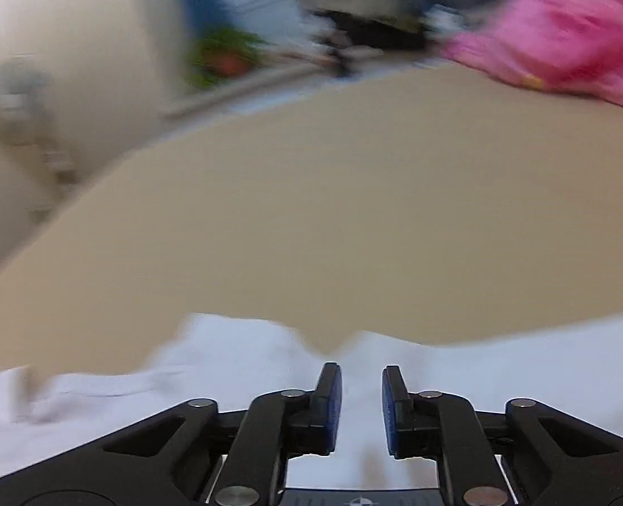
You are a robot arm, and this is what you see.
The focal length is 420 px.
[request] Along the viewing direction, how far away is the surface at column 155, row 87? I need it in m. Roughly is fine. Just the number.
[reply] 1.82
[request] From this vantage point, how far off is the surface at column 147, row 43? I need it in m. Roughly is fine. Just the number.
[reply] 1.70
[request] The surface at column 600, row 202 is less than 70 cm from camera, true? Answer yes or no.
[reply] Yes
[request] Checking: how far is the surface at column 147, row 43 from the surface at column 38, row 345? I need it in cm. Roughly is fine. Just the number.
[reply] 172
